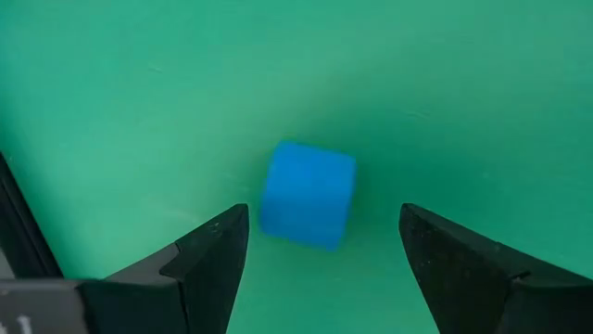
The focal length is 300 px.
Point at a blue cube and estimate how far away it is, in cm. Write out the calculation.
Pixel: (309, 194)
Opposite edges: (296, 241), (319, 148)
Span in pixels = √((319 − 296)² + (241 − 148)²) = 96 px
Physical span ≈ 3.6 cm
Distance = focal length × physical span ÷ span in pixels = 300 × 3.6 ÷ 96 = 11.2 cm
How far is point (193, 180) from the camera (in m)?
0.131
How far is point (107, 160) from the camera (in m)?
0.134
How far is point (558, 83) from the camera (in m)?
0.111
